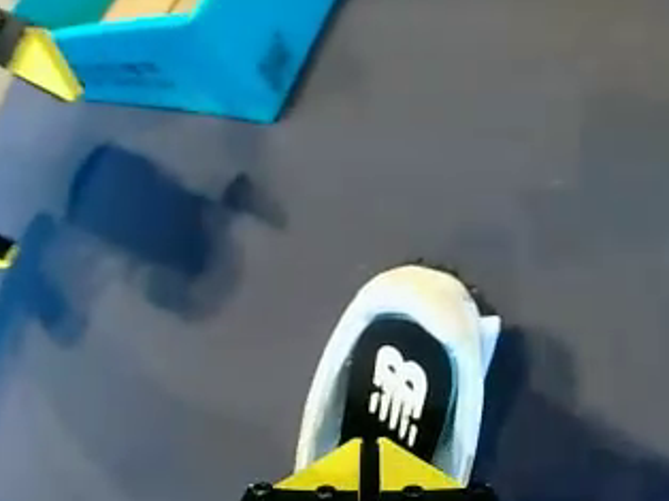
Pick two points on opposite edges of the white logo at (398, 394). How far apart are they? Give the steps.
Physical size ≈ 2.8 cm
Edge pixels: (375, 391), (425, 399)
Size in the image = √((425 − 375)² + (399 − 391)²) = 51 px
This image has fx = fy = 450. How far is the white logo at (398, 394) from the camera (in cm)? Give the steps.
Depth = focal length × physical size / size in the image = 450 × 2.8 / 51 = 24.7 cm
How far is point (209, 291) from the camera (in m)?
0.349
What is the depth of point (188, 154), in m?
0.380
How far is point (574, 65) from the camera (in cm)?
31.4
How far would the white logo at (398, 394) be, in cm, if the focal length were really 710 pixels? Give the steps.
Depth = focal length × physical size / size in the image = 710 × 2.8 / 51 = 39.0 cm
